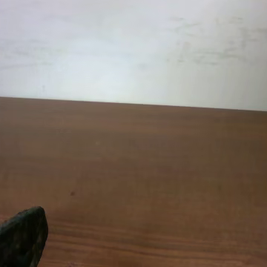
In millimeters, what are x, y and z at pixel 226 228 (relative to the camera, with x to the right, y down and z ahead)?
(116, 119, 286)

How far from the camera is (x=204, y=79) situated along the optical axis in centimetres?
57.5

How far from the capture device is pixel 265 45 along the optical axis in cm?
51.1

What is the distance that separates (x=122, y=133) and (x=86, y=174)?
139 millimetres

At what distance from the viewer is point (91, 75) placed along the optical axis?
62.4 cm

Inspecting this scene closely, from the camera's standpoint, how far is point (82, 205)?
1.100 ft

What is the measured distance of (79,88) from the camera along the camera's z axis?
64.7 cm

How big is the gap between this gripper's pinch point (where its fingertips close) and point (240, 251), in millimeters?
221

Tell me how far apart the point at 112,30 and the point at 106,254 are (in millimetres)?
471

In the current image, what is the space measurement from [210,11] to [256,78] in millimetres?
190

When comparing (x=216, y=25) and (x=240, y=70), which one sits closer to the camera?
(x=216, y=25)

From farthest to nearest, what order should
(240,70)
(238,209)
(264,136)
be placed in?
(240,70), (264,136), (238,209)

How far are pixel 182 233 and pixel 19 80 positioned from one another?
581 mm

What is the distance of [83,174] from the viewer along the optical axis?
1.286 feet

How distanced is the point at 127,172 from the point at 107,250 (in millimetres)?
137

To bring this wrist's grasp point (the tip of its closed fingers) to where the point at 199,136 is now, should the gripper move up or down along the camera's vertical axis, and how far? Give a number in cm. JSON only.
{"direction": "up", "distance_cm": 2.9}

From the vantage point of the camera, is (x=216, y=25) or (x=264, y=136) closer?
(x=264, y=136)

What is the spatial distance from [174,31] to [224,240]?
0.444 m

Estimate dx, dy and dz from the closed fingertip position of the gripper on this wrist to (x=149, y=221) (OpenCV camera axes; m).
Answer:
(0.009, 0.077, 0.211)

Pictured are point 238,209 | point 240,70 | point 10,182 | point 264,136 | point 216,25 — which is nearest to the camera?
point 238,209

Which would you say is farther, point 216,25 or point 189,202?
point 216,25

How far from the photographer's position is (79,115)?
58.1 cm

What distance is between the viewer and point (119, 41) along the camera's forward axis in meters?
0.570

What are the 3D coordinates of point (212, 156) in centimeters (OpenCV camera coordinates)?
(14.3, 4.1, 42.1)

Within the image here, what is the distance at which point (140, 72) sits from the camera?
59.7cm

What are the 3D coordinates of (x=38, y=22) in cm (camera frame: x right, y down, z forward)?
(-21.7, -25.8, 58.4)

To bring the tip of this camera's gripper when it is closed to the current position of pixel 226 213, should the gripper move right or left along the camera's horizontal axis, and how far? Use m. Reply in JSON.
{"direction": "right", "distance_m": 0.111}
